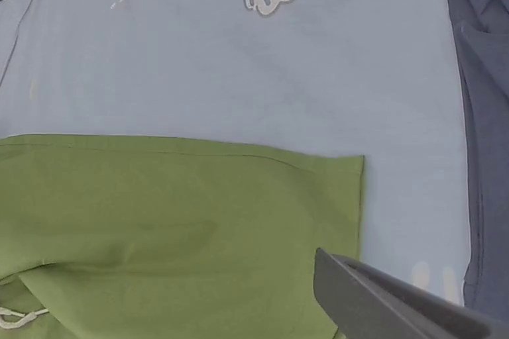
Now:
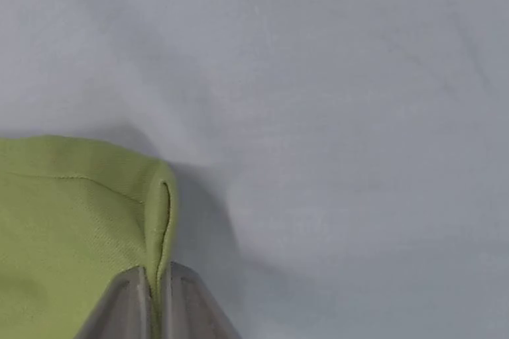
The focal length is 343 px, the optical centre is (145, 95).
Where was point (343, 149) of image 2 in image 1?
[397, 140]
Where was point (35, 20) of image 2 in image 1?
[219, 70]
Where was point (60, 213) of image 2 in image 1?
[254, 172]
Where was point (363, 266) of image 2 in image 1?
[405, 181]
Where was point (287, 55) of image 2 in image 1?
[376, 106]
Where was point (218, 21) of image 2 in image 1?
[346, 89]
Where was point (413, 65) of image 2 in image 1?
[422, 112]
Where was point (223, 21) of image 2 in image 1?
[349, 89]
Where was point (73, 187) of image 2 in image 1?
[266, 158]
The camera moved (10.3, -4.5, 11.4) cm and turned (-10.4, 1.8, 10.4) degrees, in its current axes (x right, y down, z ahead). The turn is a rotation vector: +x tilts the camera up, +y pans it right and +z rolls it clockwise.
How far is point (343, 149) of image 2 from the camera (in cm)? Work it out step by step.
Match in image 1: (397, 140)
Lens distortion: too large to triangulate
Depth ≈ 7.0 cm
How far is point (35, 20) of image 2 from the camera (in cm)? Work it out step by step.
Match in image 1: (219, 70)
Lens distortion: small
Without the rotation = (219, 70) rotated by (10.4, -1.8, -10.4) degrees = (199, -6)
Disparity in x = 199 − 35 = 164 px
Pixels from centre = 199 − 145 = 54 px
Depth = (focal length × move right − pixels from centre × move ahead) ÷ disparity = (343 × 10.3 − 54 × 11.4) ÷ 164 = (3532.9 − 615.6) ÷ 164 = 2917.3 ÷ 164 = 17.8 cm
